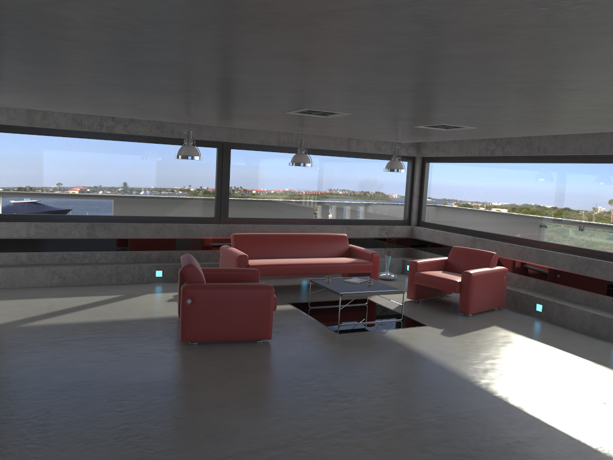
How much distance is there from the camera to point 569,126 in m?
5.88

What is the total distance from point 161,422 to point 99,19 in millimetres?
2922

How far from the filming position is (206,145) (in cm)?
950

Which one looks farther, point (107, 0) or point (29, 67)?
point (29, 67)

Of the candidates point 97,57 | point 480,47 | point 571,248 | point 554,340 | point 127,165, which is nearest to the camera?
point 480,47

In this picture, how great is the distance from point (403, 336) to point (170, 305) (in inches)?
130

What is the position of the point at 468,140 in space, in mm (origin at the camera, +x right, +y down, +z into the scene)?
(3031, -1675, 9937)

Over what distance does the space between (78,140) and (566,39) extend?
794 centimetres

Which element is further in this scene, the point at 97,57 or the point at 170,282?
the point at 170,282

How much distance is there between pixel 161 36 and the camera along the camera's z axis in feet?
9.31

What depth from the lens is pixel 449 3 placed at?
207cm

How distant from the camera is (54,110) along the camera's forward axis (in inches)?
287

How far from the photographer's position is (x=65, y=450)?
362 cm

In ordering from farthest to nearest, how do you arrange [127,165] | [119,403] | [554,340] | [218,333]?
[127,165] → [554,340] → [218,333] → [119,403]

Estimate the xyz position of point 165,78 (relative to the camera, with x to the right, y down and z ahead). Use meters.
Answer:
(-1.11, -1.19, 4.18)

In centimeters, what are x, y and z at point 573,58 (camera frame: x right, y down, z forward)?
(142, -91, 283)

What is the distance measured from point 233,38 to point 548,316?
6.82 m

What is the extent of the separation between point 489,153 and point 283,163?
3.79 m

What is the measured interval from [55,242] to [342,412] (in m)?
6.16

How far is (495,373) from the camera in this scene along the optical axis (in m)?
5.53

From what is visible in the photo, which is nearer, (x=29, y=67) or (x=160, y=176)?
(x=29, y=67)

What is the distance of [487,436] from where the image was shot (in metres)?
4.14

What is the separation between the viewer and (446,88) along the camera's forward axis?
3955mm
